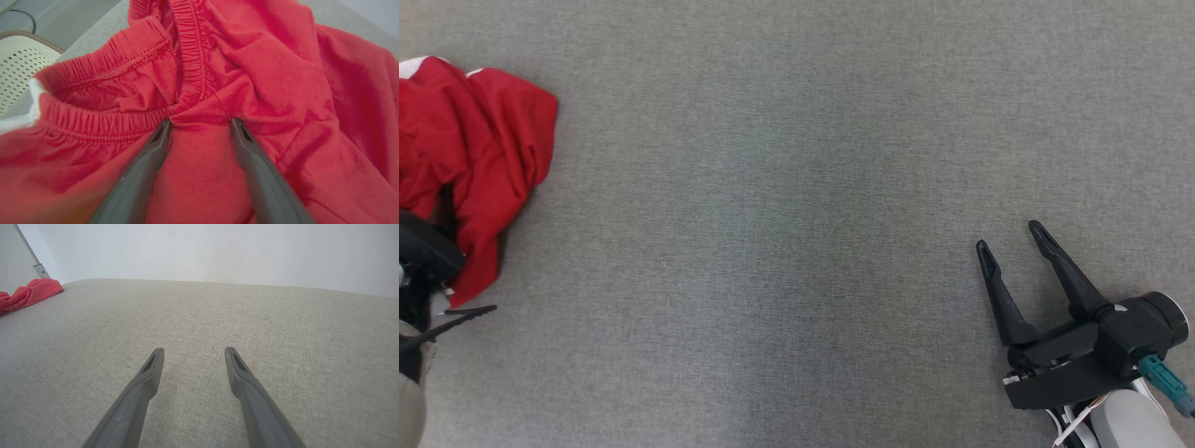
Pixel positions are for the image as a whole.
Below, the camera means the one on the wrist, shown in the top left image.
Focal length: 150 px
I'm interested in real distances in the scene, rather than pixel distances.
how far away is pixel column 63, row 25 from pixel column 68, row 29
Approximately 2.1 cm.
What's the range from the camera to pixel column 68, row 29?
Approximately 44.8 cm.
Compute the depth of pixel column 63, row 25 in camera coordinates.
Approximately 44.4 cm.
